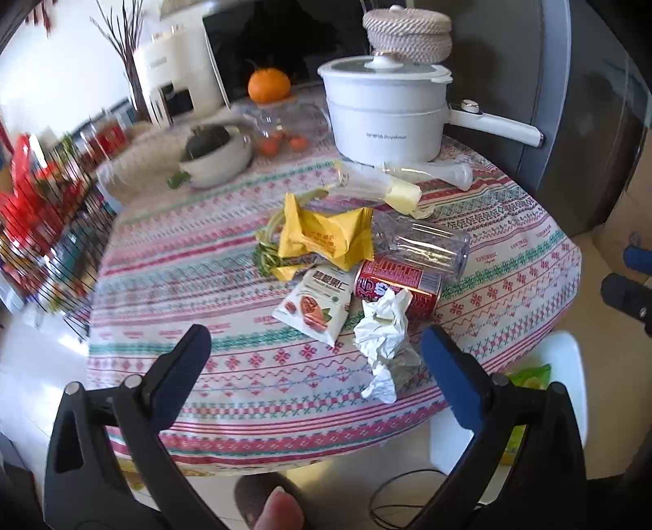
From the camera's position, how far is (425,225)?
9.99 inches

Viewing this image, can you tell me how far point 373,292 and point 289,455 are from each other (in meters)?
0.188

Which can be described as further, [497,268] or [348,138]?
[348,138]

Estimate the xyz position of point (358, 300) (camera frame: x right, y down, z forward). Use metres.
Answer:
(0.048, 0.048, 0.273)

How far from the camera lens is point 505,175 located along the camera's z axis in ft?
1.180

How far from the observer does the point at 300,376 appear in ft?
0.746

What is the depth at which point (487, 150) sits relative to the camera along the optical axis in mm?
487

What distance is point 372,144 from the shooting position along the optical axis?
367mm

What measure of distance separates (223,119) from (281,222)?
0.391 m

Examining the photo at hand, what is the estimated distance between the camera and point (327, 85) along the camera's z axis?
0.340m

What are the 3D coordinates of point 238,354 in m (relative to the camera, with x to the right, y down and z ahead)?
(-0.083, 0.106, 0.249)

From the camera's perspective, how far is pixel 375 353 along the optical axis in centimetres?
18.7

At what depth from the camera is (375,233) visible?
0.871ft

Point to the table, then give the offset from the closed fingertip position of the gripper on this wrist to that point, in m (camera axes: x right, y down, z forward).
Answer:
(509,265), offset (0.254, -0.024, 0.124)

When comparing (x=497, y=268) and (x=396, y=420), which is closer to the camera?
(x=396, y=420)

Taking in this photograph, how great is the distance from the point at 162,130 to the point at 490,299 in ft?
2.540

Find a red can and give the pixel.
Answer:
(399, 285)

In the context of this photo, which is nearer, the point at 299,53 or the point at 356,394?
the point at 356,394

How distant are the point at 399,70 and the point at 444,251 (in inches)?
12.01

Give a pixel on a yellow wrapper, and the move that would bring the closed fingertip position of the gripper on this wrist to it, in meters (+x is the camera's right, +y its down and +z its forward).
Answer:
(326, 237), offset (0.011, -0.055, 0.119)
